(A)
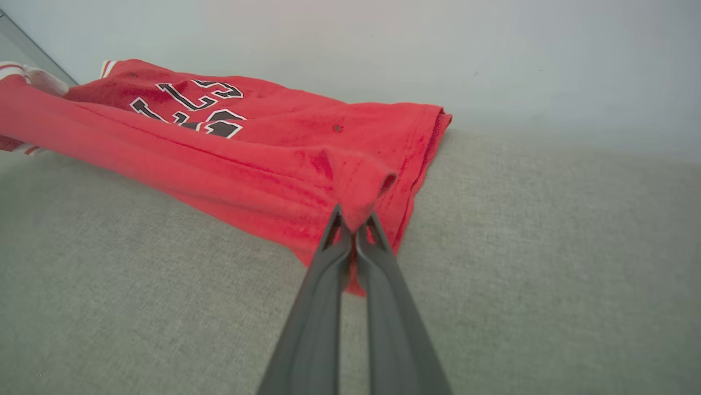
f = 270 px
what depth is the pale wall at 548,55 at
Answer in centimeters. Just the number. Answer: 27.5
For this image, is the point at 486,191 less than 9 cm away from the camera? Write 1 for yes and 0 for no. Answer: 0
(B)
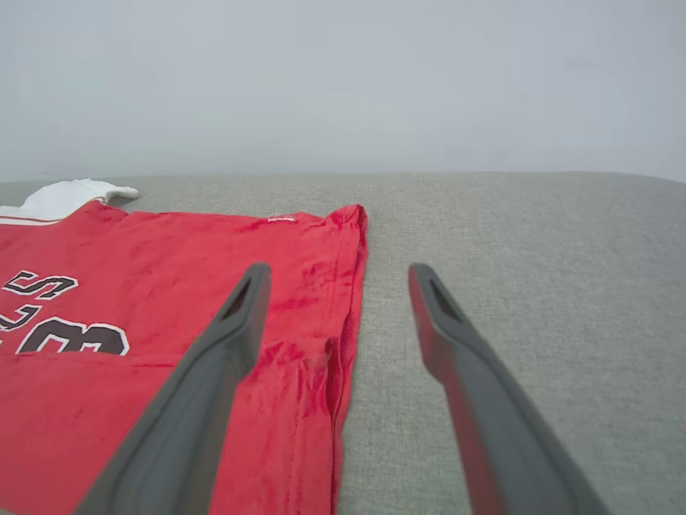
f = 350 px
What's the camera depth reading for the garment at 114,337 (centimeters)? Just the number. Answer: 22.8
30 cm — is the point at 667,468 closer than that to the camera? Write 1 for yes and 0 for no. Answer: 1
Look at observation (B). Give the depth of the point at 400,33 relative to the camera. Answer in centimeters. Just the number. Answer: 43.1
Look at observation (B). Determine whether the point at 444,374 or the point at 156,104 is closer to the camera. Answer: point at 444,374
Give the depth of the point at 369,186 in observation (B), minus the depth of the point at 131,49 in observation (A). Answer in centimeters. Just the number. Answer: -7.8
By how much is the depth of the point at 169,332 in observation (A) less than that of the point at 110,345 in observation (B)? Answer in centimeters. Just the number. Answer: 6.6
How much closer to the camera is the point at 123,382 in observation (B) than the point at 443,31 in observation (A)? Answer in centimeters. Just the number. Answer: 8.6
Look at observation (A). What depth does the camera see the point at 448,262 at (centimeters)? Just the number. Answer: 16.8
